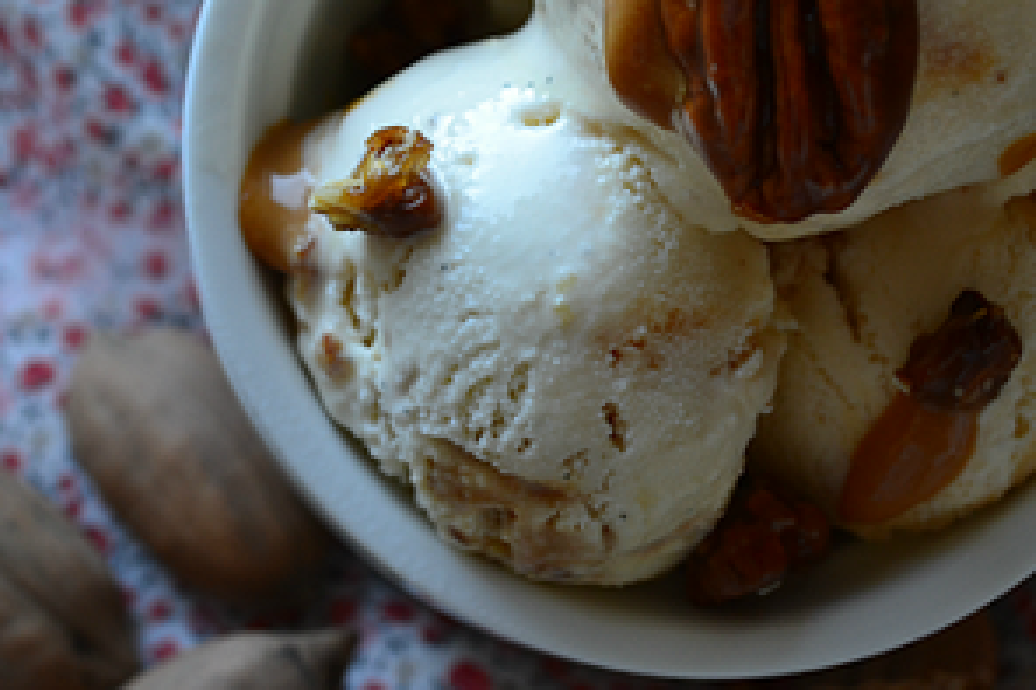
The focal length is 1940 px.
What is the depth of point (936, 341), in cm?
16.4
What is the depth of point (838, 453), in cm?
17.4
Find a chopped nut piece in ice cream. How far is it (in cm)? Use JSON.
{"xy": [383, 187], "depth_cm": 16.0}
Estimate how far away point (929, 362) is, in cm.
16.4
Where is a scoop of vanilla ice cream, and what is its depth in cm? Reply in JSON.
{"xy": [540, 323], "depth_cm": 15.9}
